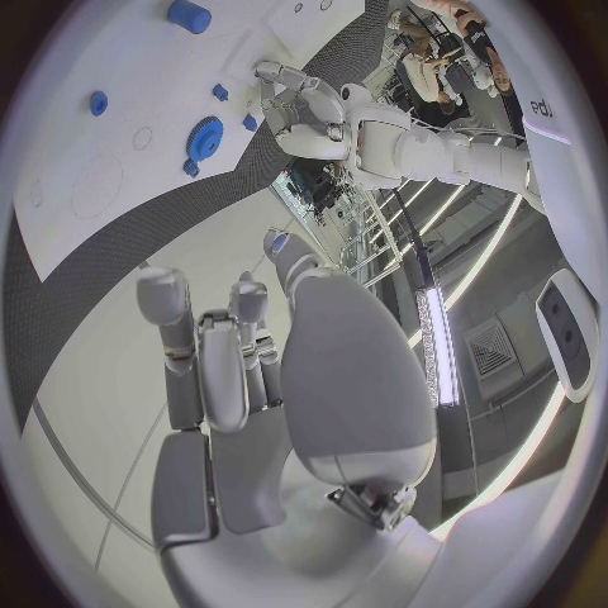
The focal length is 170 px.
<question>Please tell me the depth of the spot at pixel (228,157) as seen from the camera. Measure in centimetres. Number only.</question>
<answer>29.5</answer>
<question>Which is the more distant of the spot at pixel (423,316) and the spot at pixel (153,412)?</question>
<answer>spot at pixel (153,412)</answer>
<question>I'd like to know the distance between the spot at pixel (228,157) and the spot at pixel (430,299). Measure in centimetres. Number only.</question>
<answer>75.6</answer>
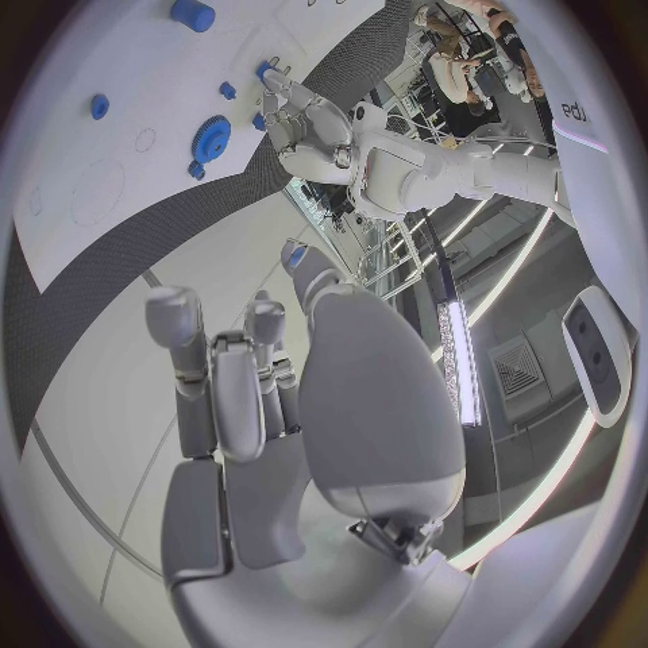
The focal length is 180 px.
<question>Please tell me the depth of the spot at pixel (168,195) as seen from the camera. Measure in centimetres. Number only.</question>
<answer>19.4</answer>
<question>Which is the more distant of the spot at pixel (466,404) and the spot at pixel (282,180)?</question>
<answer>spot at pixel (282,180)</answer>
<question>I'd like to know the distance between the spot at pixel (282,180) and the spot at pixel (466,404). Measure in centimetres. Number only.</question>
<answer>92.8</answer>
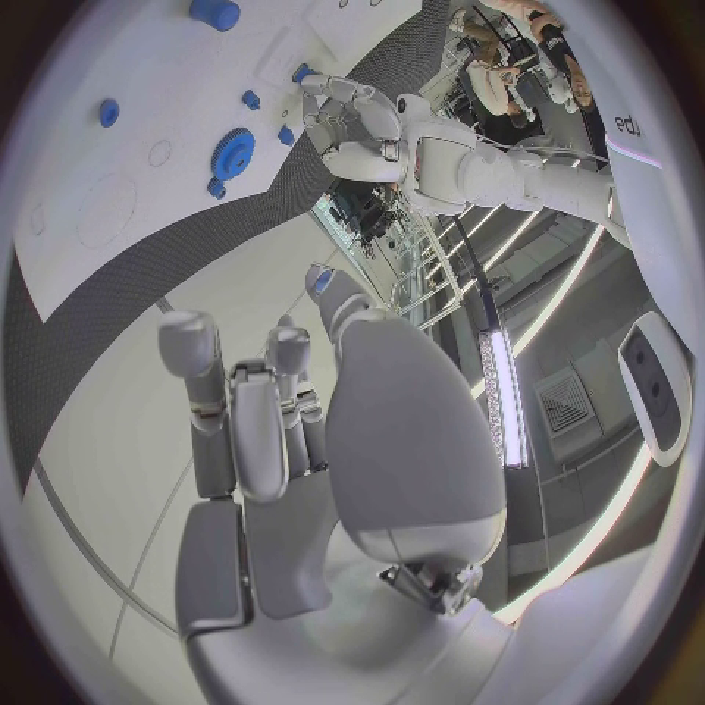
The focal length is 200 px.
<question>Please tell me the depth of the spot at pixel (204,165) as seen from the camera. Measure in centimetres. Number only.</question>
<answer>15.9</answer>
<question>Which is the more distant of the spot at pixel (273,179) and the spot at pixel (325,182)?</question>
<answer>spot at pixel (325,182)</answer>
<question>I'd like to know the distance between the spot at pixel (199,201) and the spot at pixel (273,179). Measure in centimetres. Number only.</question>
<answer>18.3</answer>
